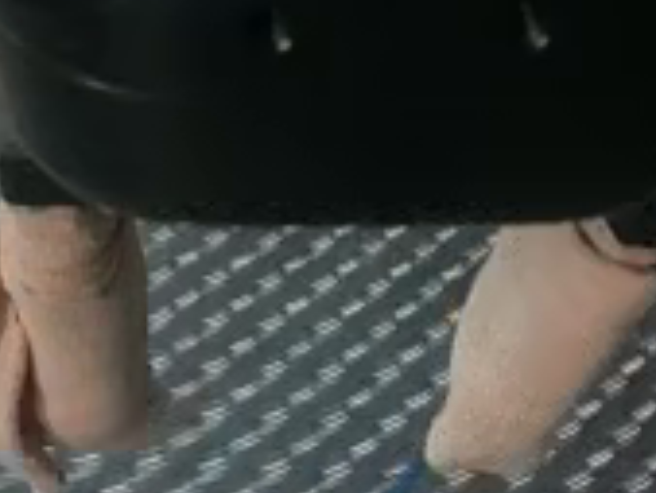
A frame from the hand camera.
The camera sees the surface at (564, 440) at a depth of 16in.
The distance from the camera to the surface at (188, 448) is 15in.
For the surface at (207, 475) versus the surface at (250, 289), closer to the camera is the surface at (207, 475).
